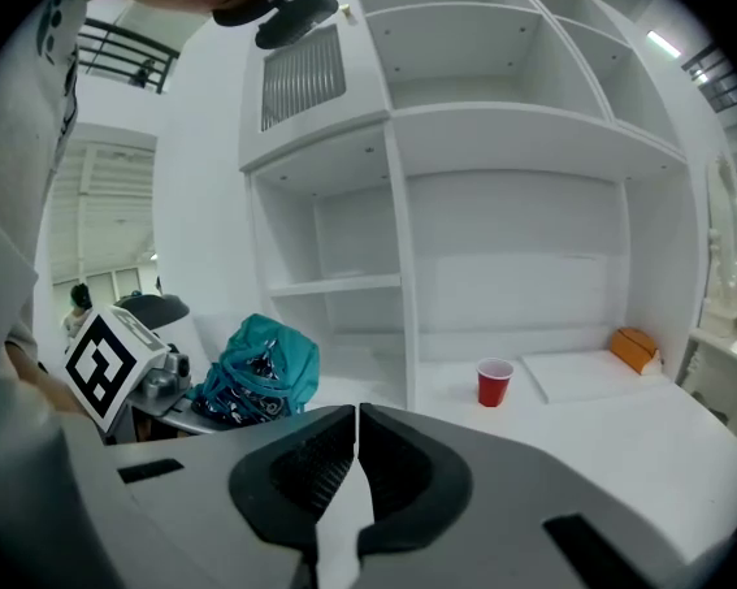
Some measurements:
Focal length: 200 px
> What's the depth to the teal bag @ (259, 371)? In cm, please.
13
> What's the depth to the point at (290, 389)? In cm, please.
14
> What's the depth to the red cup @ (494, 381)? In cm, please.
32
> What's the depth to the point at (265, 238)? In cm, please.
38
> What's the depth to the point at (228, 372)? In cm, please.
12
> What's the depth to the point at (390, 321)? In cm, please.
60
